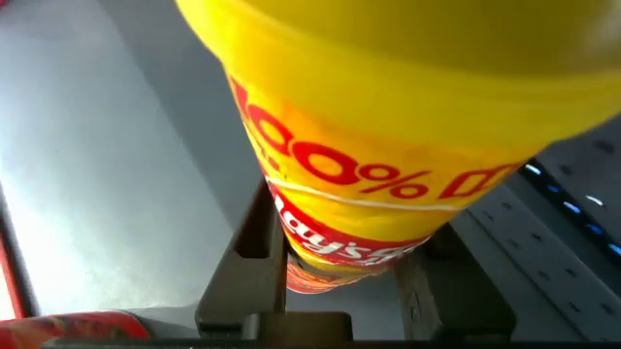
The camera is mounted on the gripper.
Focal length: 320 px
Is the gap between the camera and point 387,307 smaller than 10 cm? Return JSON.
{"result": false}
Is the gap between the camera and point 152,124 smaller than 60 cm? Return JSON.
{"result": true}
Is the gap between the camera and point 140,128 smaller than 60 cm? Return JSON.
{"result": true}
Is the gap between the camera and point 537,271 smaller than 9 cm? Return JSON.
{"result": false}
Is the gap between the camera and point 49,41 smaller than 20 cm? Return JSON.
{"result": false}
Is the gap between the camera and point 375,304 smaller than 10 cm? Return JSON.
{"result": false}
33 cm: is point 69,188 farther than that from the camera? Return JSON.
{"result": false}
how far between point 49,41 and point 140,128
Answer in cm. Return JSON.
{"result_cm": 16.1}
